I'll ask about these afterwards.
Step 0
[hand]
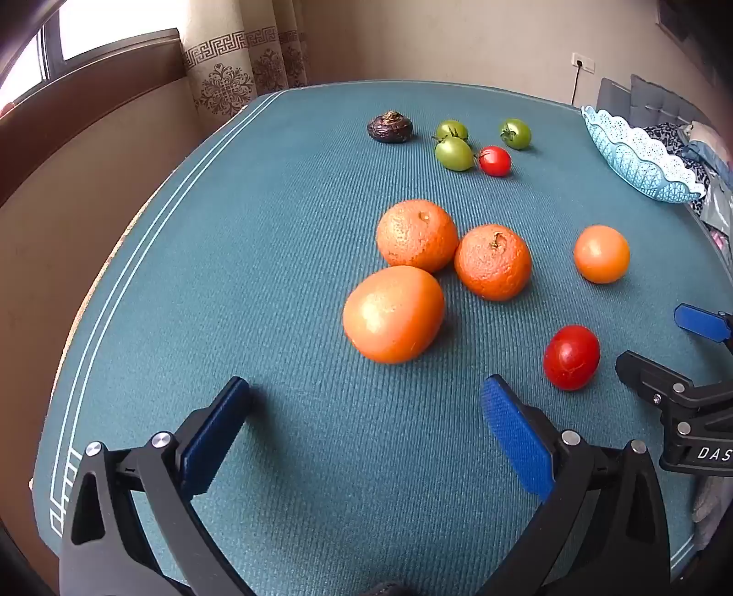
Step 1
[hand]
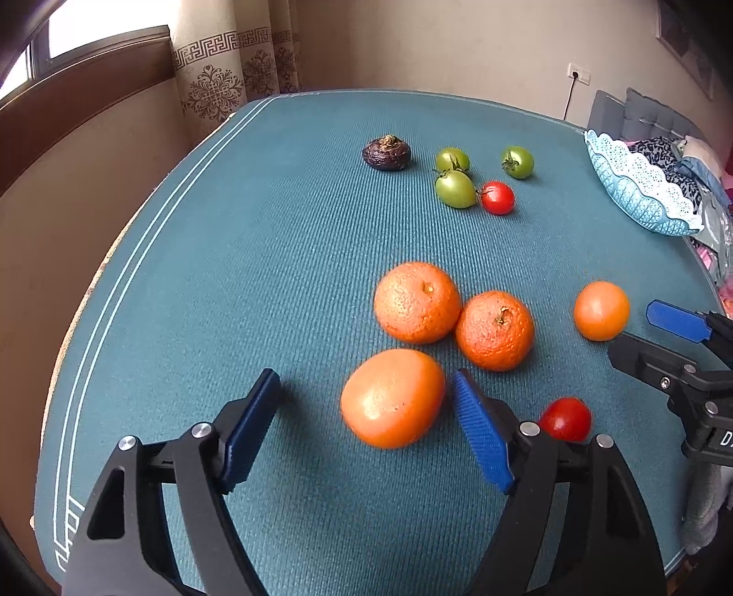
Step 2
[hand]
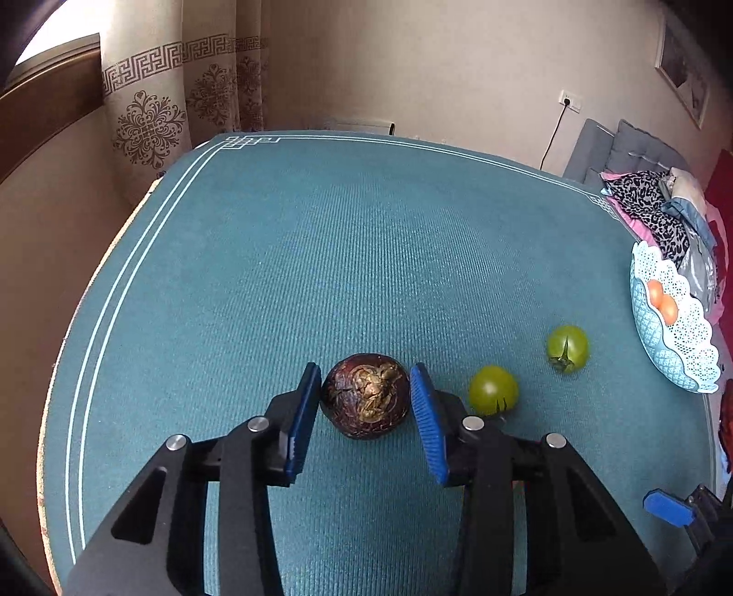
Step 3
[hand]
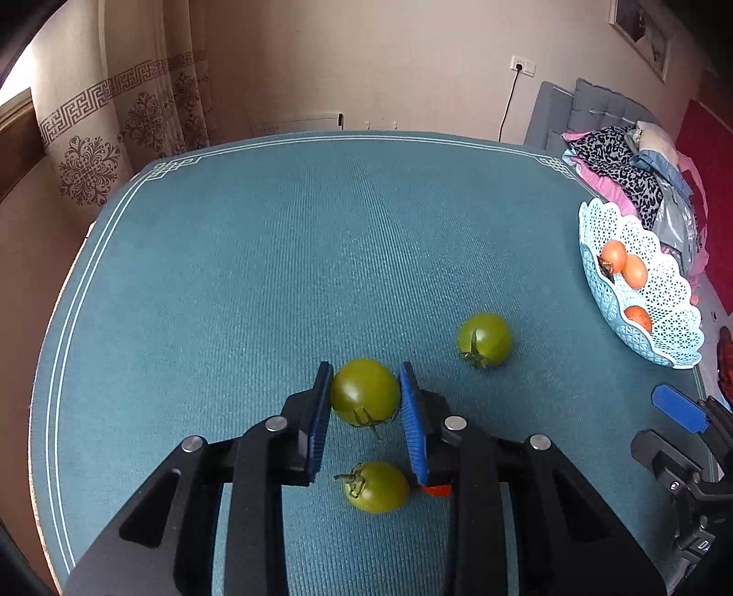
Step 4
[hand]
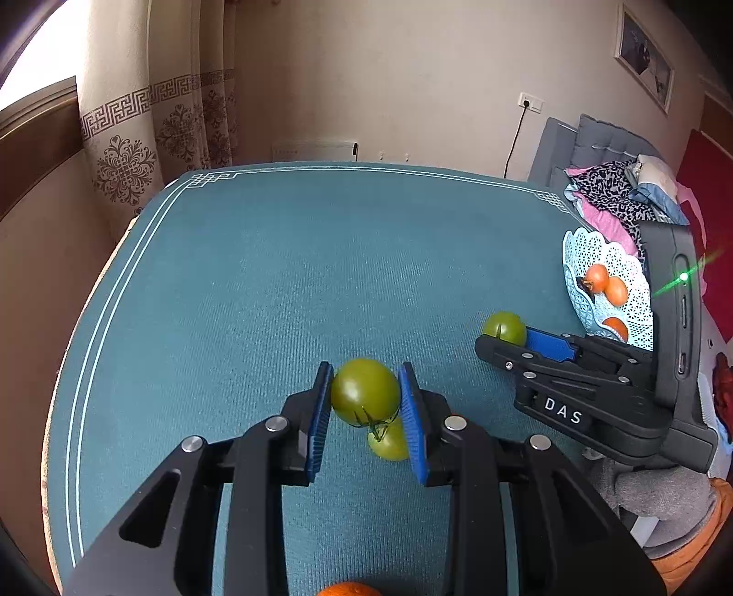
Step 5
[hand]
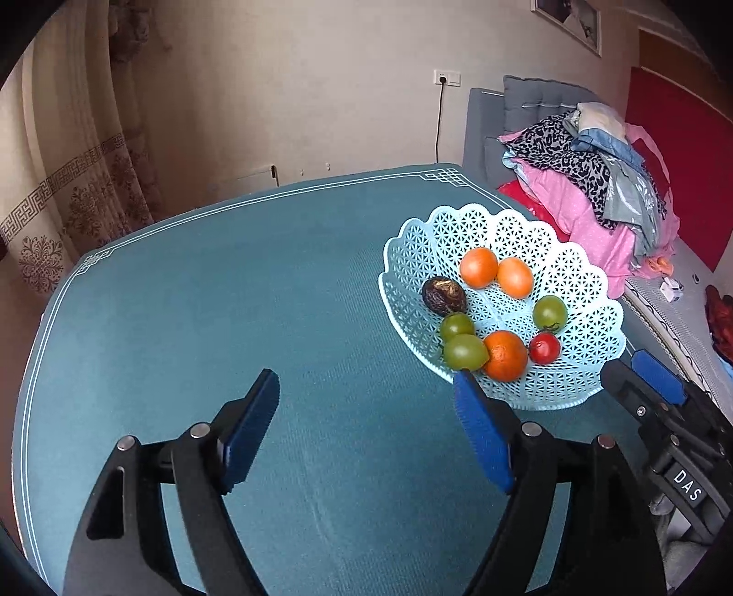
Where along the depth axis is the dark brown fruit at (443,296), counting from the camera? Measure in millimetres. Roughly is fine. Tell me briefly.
Estimated at 222 millimetres.
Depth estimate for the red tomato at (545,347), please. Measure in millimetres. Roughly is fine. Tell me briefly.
Depth: 190 millimetres.
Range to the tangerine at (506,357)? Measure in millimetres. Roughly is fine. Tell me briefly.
Roughly 177 millimetres.
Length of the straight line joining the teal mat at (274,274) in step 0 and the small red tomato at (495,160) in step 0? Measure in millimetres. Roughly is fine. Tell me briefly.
Roughly 188 millimetres in a straight line.
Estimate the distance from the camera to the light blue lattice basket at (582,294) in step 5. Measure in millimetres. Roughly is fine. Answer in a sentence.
The depth is 214 millimetres.
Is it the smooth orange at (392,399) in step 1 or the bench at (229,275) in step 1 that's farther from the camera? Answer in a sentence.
I think the bench.
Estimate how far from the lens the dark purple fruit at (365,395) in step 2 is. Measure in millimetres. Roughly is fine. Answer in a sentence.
The camera is 111 millimetres from the dark purple fruit at (365,395) in step 2.
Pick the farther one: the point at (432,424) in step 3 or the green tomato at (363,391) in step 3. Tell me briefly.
Farther: the green tomato at (363,391) in step 3
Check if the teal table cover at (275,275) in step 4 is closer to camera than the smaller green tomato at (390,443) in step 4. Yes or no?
no
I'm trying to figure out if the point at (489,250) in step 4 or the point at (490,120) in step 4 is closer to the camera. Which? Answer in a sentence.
The point at (489,250) in step 4 sits closer.
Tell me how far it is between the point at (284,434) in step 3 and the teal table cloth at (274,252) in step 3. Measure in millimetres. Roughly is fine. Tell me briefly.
About 162 millimetres apart.
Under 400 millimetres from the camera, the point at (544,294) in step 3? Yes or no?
yes
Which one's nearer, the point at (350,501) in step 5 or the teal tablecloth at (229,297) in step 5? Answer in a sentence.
The point at (350,501) in step 5 is in front.
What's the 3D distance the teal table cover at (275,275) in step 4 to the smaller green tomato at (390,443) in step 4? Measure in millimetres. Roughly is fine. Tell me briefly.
Around 171 millimetres.
